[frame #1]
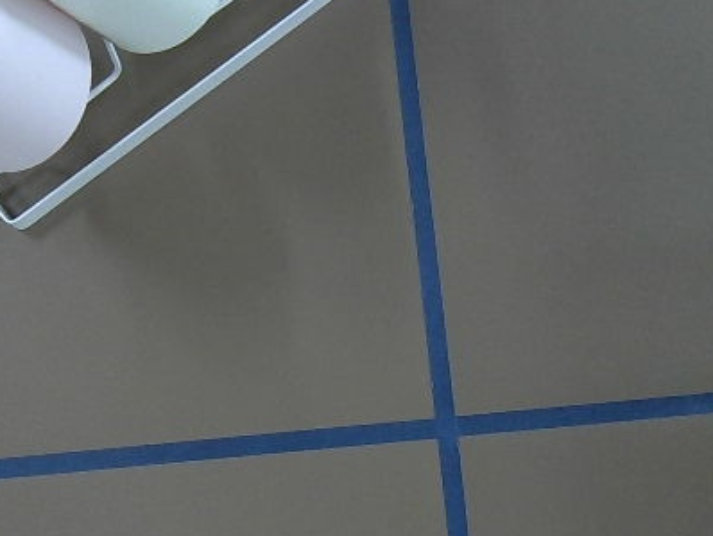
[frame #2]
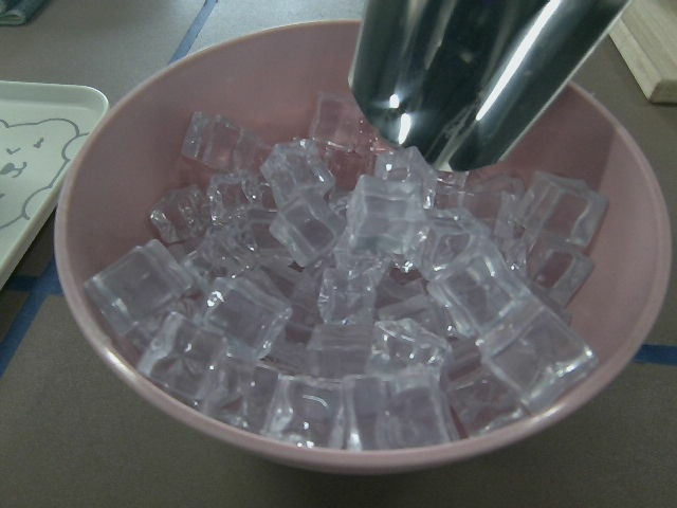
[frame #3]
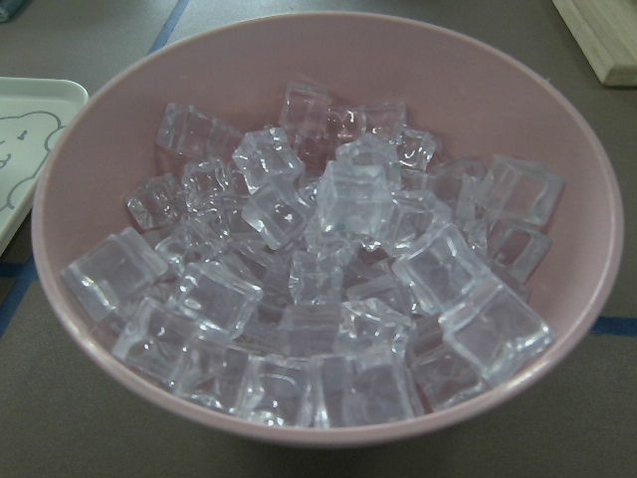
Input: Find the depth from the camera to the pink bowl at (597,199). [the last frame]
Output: About 16.0 cm.
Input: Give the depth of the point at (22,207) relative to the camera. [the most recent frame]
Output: Approximately 26.8 cm.
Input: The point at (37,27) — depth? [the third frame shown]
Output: It's about 41.2 cm away.
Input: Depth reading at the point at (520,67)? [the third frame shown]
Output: 18.8 cm, roughly.
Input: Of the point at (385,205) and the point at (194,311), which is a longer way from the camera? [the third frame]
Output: The point at (385,205).
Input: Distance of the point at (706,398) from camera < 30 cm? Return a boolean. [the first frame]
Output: false
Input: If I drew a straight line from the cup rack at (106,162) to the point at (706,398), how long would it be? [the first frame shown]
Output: Best guess: 31.3 cm.
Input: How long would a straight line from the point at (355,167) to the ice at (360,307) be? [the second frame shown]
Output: Close to 9.3 cm.
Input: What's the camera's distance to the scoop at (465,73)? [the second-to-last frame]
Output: Depth: 17.2 cm.
